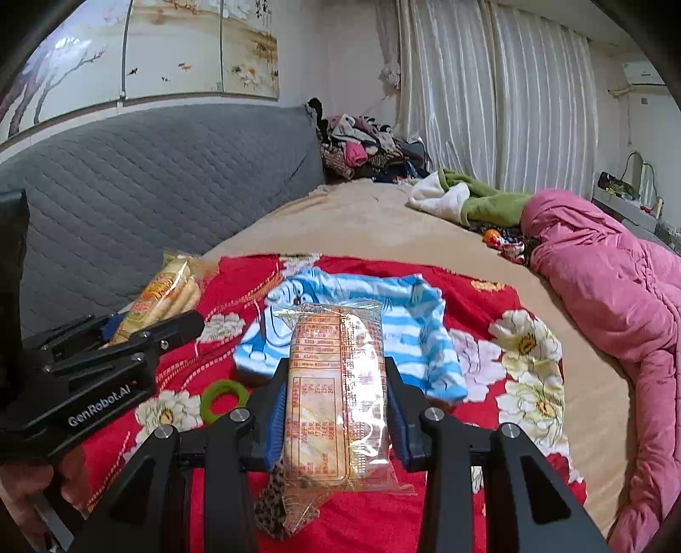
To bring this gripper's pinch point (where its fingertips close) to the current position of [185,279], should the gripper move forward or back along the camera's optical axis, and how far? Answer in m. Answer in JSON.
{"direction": "forward", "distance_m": 0.021}

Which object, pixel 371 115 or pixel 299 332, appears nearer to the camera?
pixel 299 332

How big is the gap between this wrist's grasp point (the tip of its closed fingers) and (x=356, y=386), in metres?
0.036

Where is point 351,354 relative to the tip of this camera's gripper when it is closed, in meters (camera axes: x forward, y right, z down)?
(-0.026, 0.004, -0.014)

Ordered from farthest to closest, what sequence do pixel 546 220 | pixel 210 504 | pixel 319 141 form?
pixel 319 141 > pixel 546 220 > pixel 210 504

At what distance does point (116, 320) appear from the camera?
0.129 meters

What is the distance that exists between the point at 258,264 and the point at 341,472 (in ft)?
2.205

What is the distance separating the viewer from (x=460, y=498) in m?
0.041

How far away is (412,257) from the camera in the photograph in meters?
0.706

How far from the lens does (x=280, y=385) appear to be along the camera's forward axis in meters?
0.092

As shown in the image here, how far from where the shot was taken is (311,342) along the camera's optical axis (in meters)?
0.106

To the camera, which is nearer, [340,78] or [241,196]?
[241,196]

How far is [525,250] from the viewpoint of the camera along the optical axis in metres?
0.630

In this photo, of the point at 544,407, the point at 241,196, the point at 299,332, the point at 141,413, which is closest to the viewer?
the point at 299,332

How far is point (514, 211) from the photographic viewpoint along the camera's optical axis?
720mm

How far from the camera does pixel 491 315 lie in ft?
1.381

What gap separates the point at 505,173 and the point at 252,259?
8.172 ft

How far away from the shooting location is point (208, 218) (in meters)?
0.867

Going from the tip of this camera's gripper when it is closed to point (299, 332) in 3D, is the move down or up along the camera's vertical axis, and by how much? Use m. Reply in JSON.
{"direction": "up", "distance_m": 0.022}

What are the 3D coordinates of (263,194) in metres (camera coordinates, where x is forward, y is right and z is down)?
(1.146, -0.359, -0.493)

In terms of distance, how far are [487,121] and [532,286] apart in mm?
2186

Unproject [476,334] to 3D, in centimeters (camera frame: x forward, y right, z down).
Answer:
(42.7, 25.2, 6.8)

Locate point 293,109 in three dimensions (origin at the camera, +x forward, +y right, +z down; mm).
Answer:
(1420, -304, -1270)

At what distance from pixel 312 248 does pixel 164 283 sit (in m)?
0.646

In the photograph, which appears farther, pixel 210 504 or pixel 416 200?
pixel 416 200

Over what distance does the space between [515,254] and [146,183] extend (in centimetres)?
116.6

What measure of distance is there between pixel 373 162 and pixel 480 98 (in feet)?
4.497
